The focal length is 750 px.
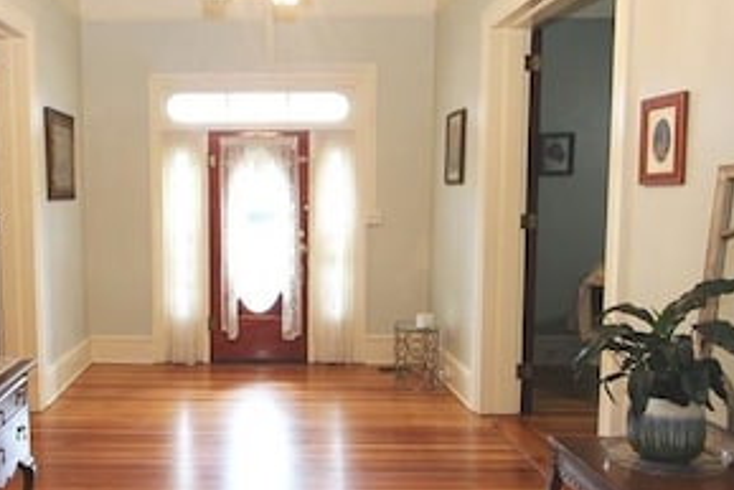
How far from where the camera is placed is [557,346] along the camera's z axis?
6.51 m

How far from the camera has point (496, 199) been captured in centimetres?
482

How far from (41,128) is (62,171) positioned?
558 mm

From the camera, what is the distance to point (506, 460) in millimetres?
4104

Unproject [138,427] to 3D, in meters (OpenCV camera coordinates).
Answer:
(-1.37, 1.10, 4.29)

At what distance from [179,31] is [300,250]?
1988mm

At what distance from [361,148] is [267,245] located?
3.50 ft

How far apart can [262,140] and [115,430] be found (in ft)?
8.97

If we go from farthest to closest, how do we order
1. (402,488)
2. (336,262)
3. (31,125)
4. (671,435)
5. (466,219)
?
(336,262) > (466,219) > (31,125) > (402,488) > (671,435)

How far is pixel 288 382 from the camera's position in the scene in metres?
5.58

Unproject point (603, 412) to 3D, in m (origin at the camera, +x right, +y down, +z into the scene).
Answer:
(0.90, 0.68, 3.23)

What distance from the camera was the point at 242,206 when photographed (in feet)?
20.0

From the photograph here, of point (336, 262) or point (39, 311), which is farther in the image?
point (336, 262)

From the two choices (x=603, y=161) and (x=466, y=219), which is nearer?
(x=466, y=219)

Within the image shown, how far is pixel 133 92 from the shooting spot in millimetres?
5858

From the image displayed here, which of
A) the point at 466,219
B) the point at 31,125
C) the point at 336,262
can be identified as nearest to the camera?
the point at 31,125

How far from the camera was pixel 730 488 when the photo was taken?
2.07 meters

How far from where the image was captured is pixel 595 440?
2493mm

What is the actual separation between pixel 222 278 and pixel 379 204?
55.1 inches

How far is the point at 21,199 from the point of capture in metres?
4.31

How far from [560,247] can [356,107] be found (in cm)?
200

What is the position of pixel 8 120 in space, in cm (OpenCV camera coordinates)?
(-216, -76, 425)

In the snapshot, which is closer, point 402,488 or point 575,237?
point 402,488
